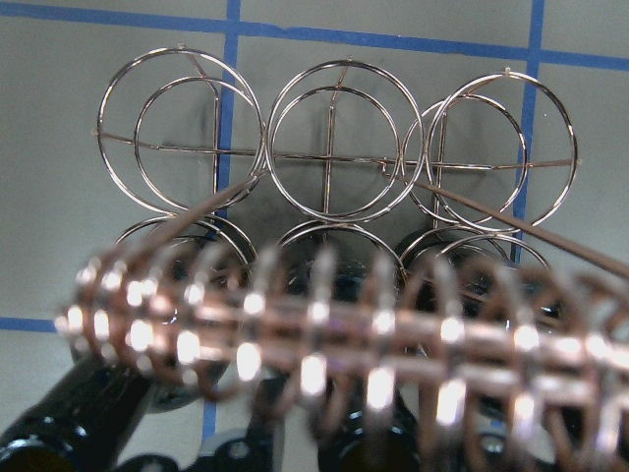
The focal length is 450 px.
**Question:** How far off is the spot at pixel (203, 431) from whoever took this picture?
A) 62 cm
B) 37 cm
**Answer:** B

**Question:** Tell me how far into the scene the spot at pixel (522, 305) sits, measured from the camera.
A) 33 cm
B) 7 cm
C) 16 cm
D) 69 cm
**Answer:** C

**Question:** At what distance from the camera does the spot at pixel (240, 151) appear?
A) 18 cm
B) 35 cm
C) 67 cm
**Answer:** B

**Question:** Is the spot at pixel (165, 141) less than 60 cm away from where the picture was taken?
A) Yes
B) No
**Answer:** A

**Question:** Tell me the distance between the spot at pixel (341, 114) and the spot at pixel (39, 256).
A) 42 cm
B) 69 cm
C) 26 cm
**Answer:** C

